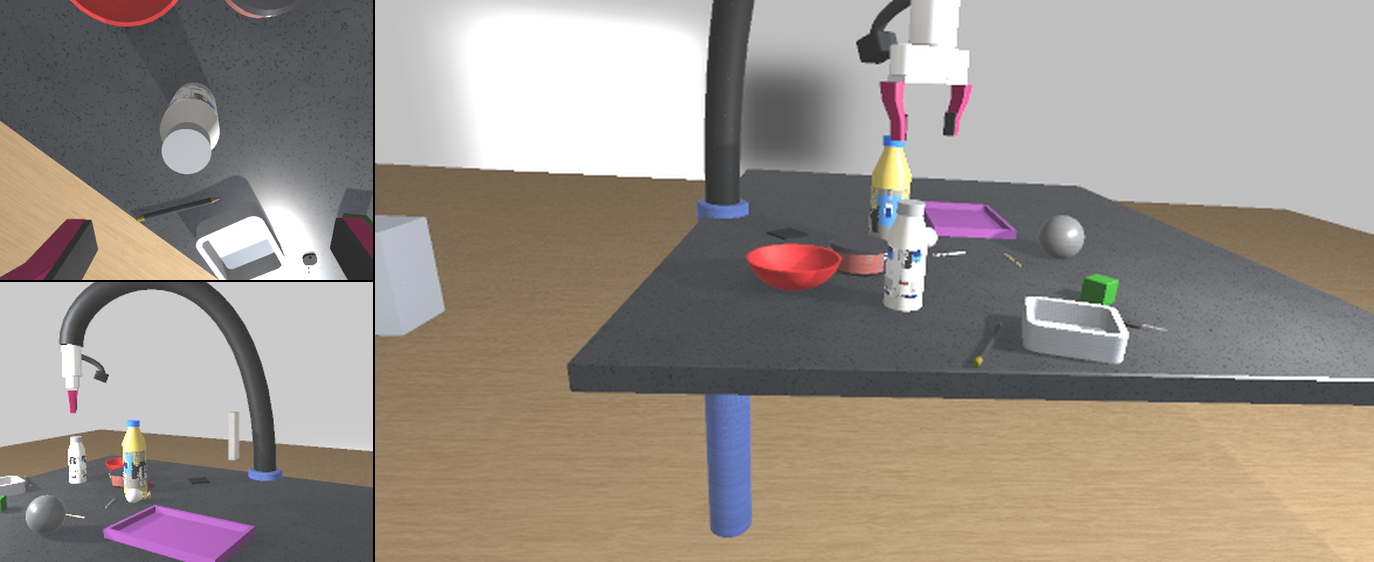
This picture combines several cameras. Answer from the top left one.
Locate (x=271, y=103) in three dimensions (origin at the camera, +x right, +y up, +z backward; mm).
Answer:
(88, 37, -261)

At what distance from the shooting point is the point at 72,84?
0.880ft

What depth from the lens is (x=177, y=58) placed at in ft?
0.82

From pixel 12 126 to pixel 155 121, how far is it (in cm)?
15.2

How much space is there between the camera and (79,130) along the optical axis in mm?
287

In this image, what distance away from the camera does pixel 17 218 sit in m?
1.24

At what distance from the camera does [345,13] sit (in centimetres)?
22.5

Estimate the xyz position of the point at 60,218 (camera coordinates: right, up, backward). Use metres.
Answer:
(-0.568, -0.358, -1.223)

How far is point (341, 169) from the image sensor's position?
28.3cm

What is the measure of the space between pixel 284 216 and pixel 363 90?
6.65 inches

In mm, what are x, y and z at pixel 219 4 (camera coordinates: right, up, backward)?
(30, 122, -231)

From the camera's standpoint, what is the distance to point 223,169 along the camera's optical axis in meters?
0.29

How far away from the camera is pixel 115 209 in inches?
46.66

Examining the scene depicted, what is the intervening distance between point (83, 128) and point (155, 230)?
0.500 ft

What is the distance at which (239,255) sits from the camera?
0.34 m

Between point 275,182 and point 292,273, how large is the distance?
0.494 ft

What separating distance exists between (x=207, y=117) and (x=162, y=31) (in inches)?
4.54
